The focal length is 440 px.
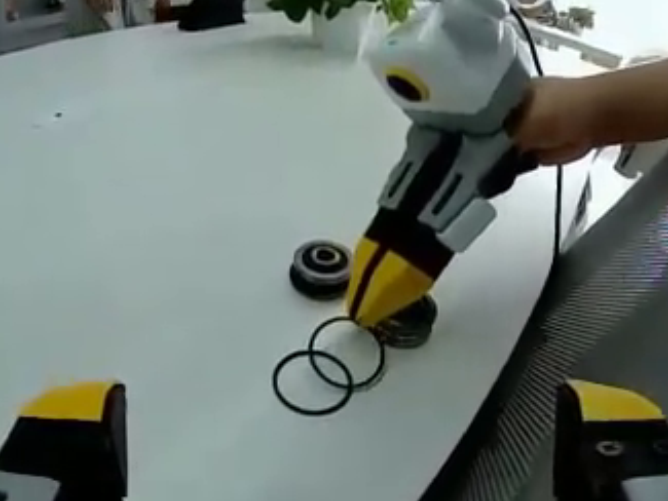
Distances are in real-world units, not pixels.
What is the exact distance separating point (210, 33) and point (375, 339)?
0.995 meters

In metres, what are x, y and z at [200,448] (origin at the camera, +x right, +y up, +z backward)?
(-0.067, -0.102, -0.197)

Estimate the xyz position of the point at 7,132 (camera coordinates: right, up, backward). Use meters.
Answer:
(-0.442, 0.138, -0.447)

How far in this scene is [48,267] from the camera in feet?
0.912

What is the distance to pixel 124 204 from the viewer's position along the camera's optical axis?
0.354 m

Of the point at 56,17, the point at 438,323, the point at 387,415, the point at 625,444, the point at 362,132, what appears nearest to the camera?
the point at 625,444

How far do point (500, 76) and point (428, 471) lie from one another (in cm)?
20.6

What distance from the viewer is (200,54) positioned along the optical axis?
0.792 m

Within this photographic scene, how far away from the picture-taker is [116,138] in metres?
0.455

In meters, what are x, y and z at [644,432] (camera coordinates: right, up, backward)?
(0.068, -0.044, -0.073)

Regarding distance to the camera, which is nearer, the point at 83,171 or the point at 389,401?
the point at 389,401

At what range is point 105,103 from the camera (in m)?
0.540

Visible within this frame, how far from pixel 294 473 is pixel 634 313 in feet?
0.730

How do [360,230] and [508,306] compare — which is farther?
[360,230]

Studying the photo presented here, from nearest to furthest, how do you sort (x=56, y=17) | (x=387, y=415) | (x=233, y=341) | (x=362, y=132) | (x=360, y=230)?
(x=387, y=415) → (x=233, y=341) → (x=360, y=230) → (x=362, y=132) → (x=56, y=17)

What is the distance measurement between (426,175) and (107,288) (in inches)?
8.92

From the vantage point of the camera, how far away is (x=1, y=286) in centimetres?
25.3

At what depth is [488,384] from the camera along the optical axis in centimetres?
24.4

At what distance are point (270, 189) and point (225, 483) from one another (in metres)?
0.271

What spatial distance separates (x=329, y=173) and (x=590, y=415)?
1.225 feet

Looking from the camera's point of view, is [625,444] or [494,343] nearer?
[625,444]

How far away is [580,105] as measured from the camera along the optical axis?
0.726ft

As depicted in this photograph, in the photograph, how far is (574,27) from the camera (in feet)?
11.267
